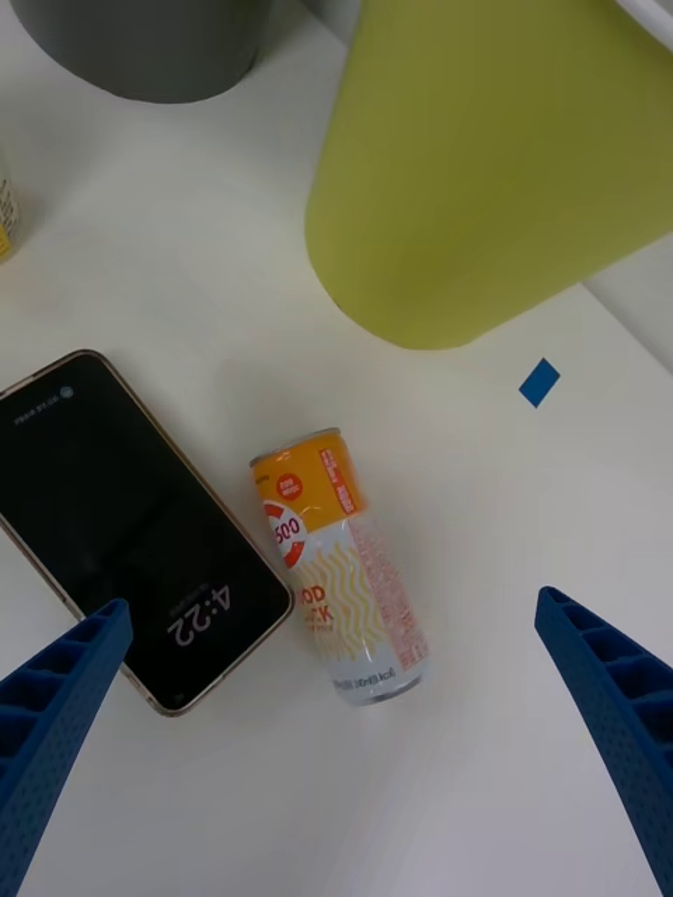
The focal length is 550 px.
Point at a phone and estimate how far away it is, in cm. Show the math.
Location: (83, 474)
Edges: (51, 585), (194, 471)
Span in the image = sqrt((194 - 51)^2 + (585 - 471)^2) = 183 px
Physical span ≈ 7.7 cm
Depth = focal length * physical span / span in the image = 550 * 7.7 / 183 = 23.1 cm
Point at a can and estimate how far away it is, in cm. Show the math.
Location: (363, 621)
Edges: (289, 442), (391, 696)
Span in the image = sqrt((391 - 289)^2 + (696 - 442)^2) = 274 px
Physical span ≈ 12.9 cm
Depth = focal length * physical span / span in the image = 550 * 12.9 / 274 = 25.9 cm
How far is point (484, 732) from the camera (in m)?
0.321
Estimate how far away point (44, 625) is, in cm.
26.0
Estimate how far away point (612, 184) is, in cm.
19.1
